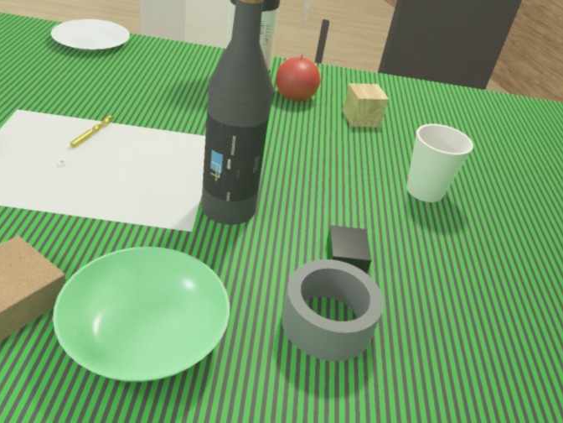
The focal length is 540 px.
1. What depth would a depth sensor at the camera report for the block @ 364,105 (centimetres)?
It's roughly 95.0 cm from the lens.
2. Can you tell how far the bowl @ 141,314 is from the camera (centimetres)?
Roughly 58.0 cm.
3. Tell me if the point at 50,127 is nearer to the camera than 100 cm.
yes
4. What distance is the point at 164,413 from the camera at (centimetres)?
50.1 cm or so.
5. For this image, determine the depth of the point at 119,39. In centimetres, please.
110.4 cm, roughly.
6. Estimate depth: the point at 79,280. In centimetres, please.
Close to 56.7 cm.
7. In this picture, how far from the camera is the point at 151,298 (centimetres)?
Approximately 59.9 cm.
